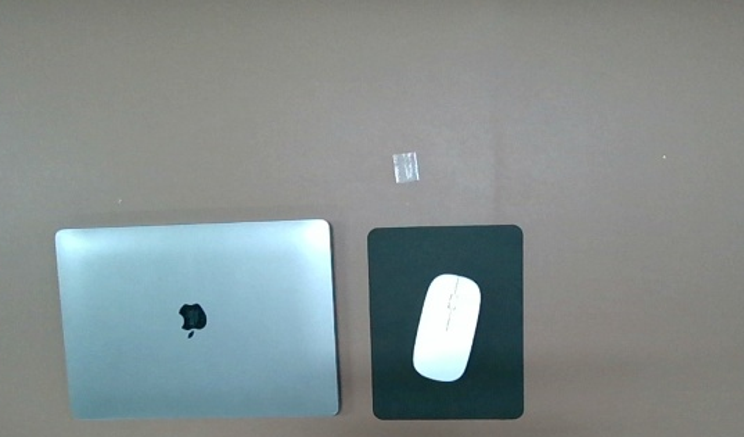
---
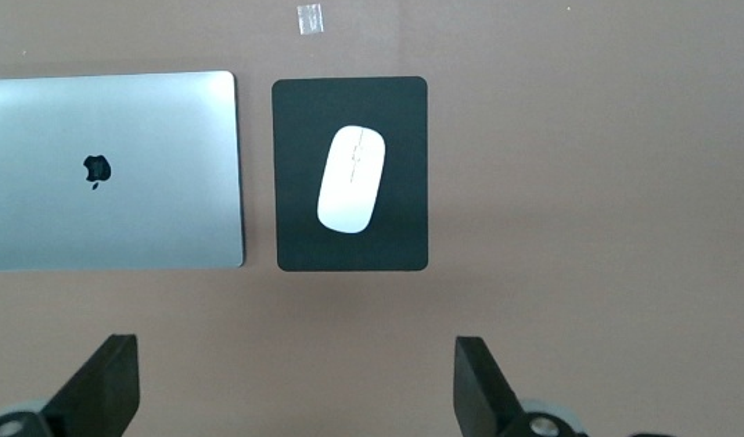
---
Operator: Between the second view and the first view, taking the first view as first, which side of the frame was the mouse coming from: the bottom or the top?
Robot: the bottom
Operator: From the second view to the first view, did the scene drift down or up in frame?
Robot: down
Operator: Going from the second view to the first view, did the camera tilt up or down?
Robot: up
